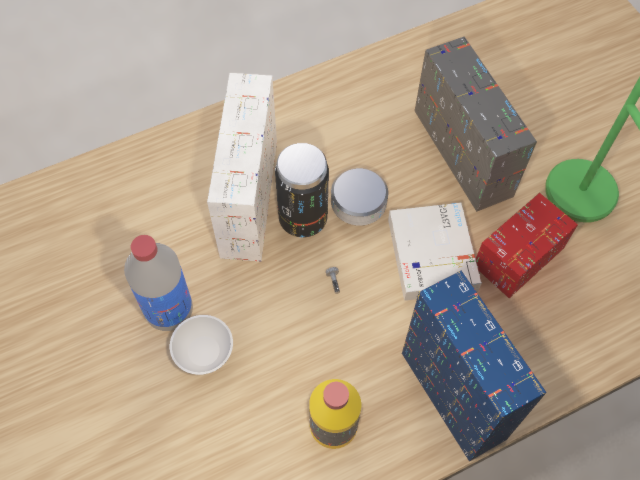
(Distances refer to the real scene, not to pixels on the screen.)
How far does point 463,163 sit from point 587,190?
7.75 inches

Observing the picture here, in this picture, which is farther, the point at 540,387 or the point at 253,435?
the point at 253,435

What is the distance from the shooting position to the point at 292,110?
4.258ft

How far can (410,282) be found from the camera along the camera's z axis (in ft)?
3.679

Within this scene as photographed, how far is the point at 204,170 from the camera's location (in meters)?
1.242

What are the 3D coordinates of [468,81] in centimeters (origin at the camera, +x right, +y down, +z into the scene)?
(21.1, -22.5, 114.1)

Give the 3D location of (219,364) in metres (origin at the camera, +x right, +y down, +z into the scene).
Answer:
(-0.135, 0.167, 1.078)

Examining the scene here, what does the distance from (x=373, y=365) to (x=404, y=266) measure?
0.147 m

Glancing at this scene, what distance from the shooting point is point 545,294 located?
1.147 metres

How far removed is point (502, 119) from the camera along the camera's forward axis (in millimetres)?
1110

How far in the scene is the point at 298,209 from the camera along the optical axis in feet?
3.642

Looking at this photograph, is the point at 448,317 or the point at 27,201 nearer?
the point at 448,317

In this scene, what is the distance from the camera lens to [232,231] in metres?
1.093

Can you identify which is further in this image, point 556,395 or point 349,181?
point 349,181

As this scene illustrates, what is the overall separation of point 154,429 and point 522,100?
77.0 centimetres

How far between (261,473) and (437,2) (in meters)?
1.613

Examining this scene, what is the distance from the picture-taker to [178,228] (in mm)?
1194
